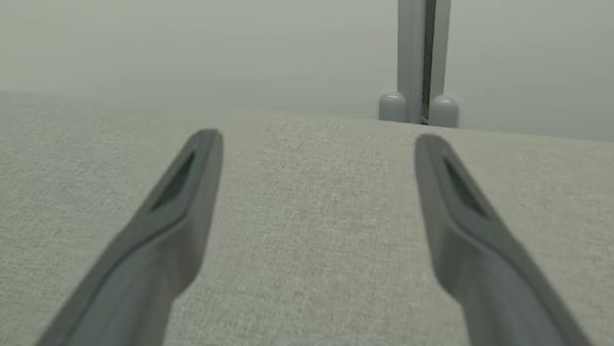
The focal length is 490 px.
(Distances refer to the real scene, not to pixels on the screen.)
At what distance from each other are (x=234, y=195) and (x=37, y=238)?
0.390ft

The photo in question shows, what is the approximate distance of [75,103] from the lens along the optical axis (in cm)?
48.6

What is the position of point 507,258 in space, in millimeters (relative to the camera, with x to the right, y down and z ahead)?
(31, 13, 76)

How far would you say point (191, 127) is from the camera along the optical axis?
411 mm

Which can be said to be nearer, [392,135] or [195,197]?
[195,197]

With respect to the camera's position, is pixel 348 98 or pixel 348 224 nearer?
pixel 348 224

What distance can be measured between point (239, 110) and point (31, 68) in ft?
2.081

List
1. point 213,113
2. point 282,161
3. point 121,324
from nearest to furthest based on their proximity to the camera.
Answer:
1. point 121,324
2. point 282,161
3. point 213,113

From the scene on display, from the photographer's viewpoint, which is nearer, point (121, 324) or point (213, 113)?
point (121, 324)

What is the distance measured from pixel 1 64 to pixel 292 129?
762 mm

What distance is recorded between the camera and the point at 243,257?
0.897ft

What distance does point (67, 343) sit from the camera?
0.065m

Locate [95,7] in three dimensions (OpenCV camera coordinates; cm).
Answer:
(-33.3, -26.0, 74.8)

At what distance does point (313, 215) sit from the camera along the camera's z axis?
0.980 feet

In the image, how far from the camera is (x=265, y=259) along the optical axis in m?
0.271

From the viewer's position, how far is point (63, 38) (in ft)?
2.657

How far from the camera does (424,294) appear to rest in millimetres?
244

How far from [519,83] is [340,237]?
441mm

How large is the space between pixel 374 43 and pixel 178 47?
0.308m

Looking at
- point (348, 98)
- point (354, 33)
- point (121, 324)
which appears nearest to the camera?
point (121, 324)

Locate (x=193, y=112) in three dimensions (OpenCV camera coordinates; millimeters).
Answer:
(-103, -55, 440)

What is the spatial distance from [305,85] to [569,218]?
48.2cm

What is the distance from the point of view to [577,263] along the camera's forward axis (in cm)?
25.4
